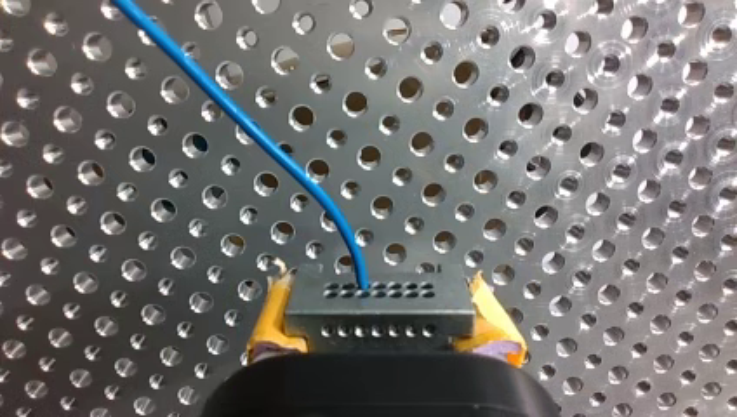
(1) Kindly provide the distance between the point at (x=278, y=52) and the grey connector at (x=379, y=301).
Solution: 4.2 inches
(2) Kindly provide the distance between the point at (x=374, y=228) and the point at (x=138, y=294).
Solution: 3.8 inches
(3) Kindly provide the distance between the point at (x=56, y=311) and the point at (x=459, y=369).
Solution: 7.4 inches
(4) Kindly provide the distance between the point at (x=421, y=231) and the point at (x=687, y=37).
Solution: 4.6 inches
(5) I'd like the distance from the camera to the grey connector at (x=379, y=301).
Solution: 4.8 inches
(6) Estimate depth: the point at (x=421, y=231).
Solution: 8.0 inches
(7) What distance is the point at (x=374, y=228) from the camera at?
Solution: 8.0 inches
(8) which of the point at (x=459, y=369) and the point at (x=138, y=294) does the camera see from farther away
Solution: The point at (x=138, y=294)
